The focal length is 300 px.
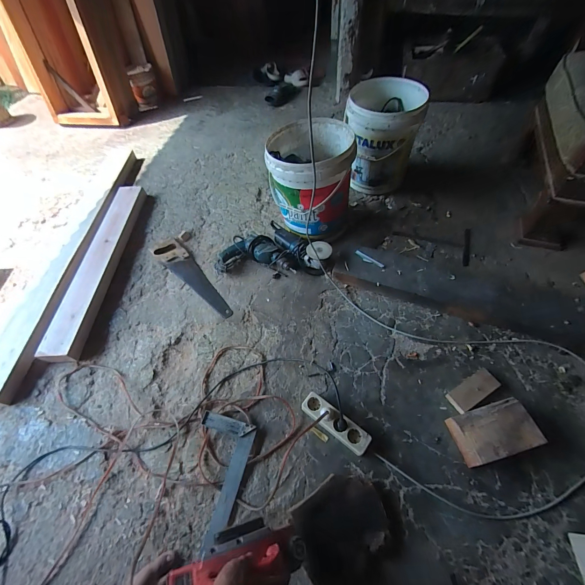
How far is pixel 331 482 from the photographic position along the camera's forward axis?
74.7cm

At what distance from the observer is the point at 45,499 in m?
0.799

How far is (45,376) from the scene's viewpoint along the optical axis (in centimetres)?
99.8

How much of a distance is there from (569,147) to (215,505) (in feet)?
4.785

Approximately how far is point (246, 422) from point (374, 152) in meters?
1.112

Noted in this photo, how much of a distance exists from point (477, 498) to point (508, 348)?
17.37 inches

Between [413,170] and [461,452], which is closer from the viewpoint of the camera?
[461,452]

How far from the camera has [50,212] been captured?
4.797ft

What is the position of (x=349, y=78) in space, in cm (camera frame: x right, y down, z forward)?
(34.4, -128.6, 178.4)

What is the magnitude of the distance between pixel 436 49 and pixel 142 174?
71.18 inches

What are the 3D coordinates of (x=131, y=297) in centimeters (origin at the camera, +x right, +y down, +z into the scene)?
(-63.4, 1.9, 116.8)

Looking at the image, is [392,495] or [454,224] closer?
[392,495]

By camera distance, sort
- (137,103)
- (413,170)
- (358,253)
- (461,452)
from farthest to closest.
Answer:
(137,103) → (413,170) → (358,253) → (461,452)

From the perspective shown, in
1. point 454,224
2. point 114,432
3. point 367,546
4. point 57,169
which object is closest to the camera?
point 367,546

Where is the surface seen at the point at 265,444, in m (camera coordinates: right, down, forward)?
(-0.075, 0.423, 0.827)

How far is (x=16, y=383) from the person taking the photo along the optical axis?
96.1 cm

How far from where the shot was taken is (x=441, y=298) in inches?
38.82

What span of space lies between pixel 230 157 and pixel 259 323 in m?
1.065

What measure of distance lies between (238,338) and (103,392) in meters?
0.457

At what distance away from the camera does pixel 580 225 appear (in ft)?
3.985

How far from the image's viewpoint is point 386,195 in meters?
1.395

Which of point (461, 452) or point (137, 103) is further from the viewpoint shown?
point (137, 103)

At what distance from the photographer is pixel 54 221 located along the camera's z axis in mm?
1439
